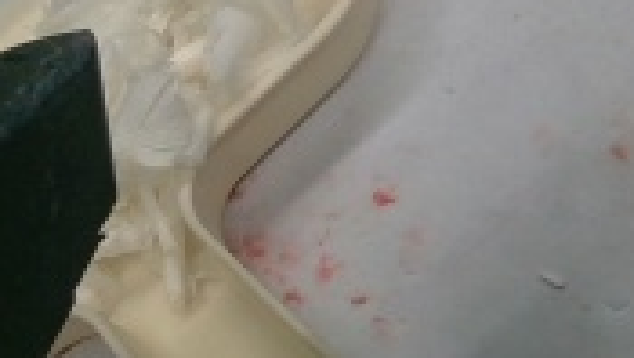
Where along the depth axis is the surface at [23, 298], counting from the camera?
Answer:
0.081 m.
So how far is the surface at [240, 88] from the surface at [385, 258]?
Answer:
0.043 m.
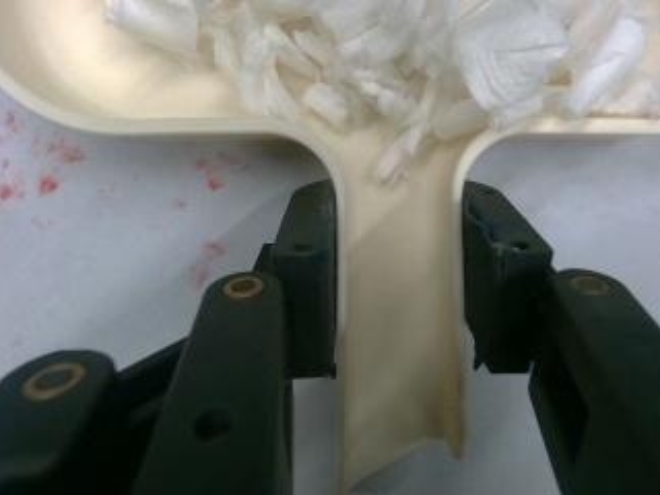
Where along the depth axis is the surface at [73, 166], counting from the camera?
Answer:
0.111 m.
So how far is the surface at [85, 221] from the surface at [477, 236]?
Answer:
0.091 m.
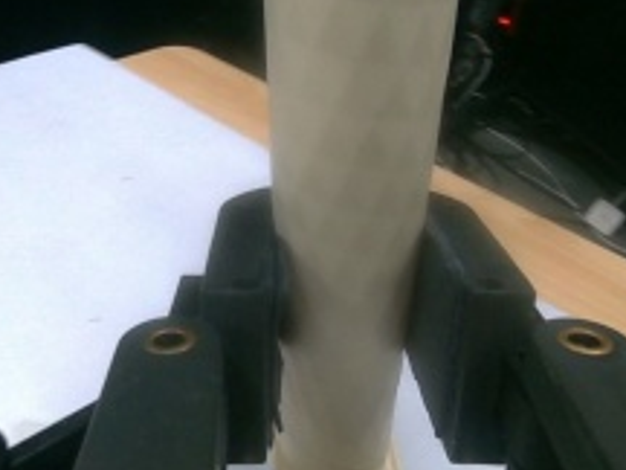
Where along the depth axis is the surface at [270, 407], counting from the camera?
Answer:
0.081 m.
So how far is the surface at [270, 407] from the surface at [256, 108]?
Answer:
0.389 m.
